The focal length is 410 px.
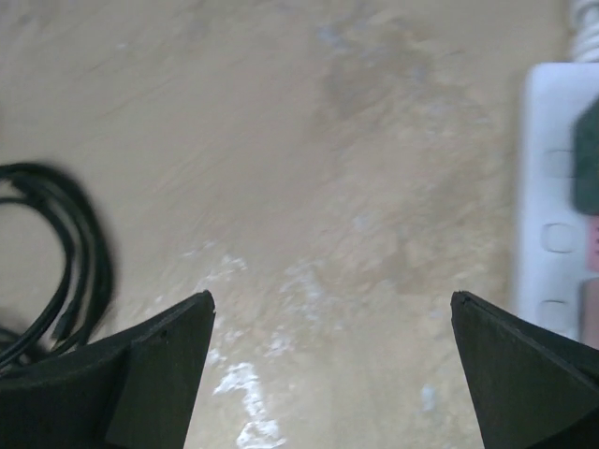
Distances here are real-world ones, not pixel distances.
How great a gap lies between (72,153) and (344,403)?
28.5 centimetres

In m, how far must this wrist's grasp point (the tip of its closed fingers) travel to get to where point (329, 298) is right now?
0.122

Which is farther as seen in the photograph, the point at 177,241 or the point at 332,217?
the point at 177,241

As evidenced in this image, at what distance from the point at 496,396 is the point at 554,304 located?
0.430 ft

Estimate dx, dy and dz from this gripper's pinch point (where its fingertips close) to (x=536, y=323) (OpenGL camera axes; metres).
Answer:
(0.115, -0.025, -0.058)

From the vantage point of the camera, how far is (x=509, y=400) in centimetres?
9.4

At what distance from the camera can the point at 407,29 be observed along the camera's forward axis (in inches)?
11.02

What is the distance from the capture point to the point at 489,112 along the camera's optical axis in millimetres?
256

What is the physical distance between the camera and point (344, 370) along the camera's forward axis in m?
0.258

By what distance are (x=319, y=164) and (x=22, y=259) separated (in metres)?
0.249

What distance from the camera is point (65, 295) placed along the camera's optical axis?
1.019 ft

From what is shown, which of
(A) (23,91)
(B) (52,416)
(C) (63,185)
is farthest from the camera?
(A) (23,91)

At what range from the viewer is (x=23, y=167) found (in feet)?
1.102

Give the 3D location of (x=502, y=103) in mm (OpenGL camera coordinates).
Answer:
(132, 79, -254)

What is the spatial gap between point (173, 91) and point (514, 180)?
25.7 cm

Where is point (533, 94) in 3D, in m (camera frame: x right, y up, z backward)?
(0.135, 0.075, -0.222)

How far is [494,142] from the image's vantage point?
25.2cm

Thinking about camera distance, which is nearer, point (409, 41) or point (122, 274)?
point (409, 41)

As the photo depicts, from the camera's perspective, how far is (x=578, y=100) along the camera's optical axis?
21.3 centimetres

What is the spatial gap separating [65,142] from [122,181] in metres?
0.067

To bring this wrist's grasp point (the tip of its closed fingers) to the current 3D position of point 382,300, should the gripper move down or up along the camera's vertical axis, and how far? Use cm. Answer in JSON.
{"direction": "down", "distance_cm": 2.1}

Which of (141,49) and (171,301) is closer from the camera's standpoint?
(171,301)

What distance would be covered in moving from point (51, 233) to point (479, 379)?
334mm

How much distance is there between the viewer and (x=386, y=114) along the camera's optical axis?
275 millimetres

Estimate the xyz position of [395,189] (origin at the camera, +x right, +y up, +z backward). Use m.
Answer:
(0.064, 0.023, -0.266)

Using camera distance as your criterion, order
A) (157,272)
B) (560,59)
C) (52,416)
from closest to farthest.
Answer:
(52,416) < (560,59) < (157,272)

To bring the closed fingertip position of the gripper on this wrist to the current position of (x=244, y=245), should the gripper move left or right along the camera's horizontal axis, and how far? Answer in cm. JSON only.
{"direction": "left", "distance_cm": 5.0}
